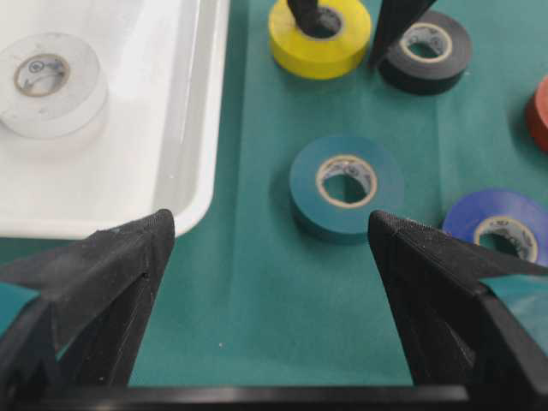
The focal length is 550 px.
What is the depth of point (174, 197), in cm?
34.6
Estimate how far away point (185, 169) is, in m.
0.350
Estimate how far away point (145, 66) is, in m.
0.394
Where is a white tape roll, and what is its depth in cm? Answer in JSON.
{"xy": [54, 89], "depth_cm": 35.7}
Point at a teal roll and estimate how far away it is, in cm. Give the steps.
Position in the image: (337, 222)
Endpoints: (290, 189), (403, 189)
Span in the image = 403 − 290 = 113 px
Real span ≈ 6.9 cm
Depth = focal length × real span ÷ span in the image = 550 × 6.9 ÷ 113 = 33.6 cm
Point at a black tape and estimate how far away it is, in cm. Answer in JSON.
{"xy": [413, 76], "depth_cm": 37.5}
